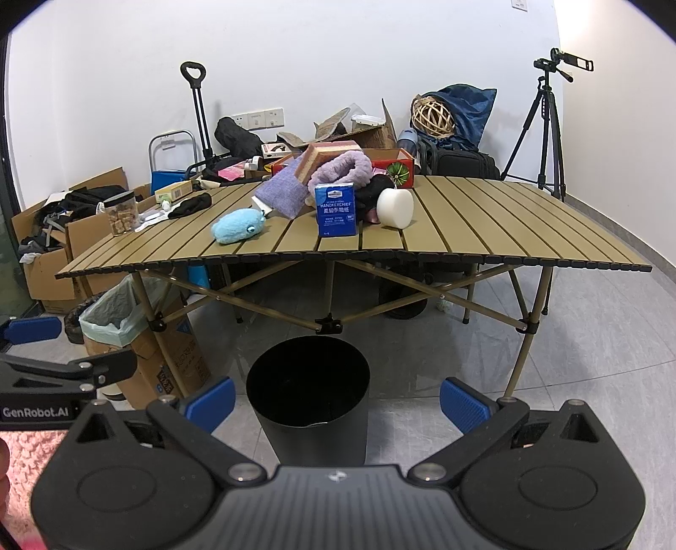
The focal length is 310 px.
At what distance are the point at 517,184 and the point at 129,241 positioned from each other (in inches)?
41.09

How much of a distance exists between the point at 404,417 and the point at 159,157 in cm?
170.8

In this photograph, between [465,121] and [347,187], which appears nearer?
[347,187]

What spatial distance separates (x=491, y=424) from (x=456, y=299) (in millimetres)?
479

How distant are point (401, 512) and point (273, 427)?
1.504 feet

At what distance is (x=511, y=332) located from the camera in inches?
39.25

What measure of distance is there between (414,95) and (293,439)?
4.697 feet

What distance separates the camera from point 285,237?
0.47 m

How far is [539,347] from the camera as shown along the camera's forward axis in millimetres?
913

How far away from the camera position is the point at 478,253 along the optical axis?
15.46 inches

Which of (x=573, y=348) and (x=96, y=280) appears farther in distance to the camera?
(x=96, y=280)

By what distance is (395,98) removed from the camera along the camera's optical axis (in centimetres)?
119.4

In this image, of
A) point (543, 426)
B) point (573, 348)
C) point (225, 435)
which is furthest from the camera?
point (573, 348)

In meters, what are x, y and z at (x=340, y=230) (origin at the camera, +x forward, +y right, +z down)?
(0.451, 0.001, -0.109)

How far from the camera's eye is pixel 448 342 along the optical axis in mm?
991

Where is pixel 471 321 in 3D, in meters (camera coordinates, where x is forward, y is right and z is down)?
(1.064, 0.474, 0.059)

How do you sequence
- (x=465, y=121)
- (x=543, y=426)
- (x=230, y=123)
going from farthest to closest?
(x=230, y=123)
(x=465, y=121)
(x=543, y=426)

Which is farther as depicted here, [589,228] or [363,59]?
[363,59]

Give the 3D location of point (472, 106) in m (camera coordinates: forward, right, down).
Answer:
(1.012, 0.543, -0.813)

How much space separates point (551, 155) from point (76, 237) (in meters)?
2.22

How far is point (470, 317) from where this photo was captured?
42.58 inches

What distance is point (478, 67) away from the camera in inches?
41.28

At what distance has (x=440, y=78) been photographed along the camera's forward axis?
1112 millimetres
